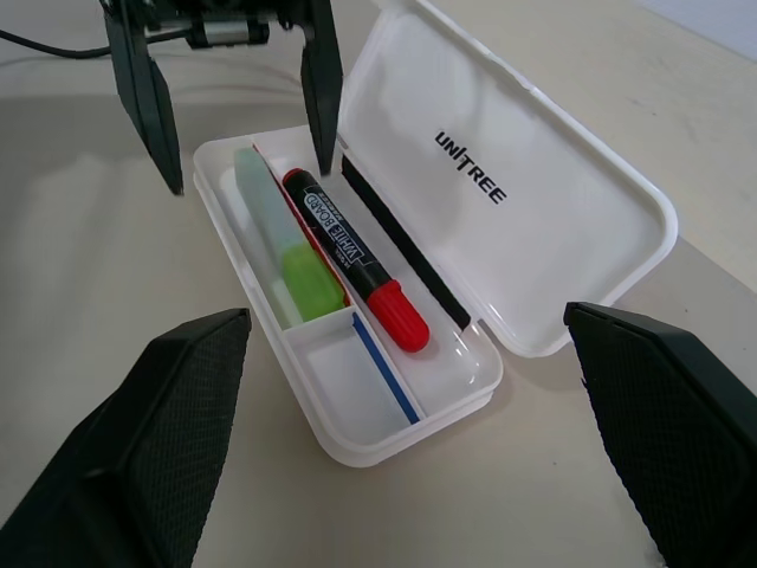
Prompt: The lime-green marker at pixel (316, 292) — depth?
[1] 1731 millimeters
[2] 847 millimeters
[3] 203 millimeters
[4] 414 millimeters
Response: 3

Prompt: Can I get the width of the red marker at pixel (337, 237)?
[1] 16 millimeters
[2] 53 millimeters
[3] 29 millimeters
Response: 1

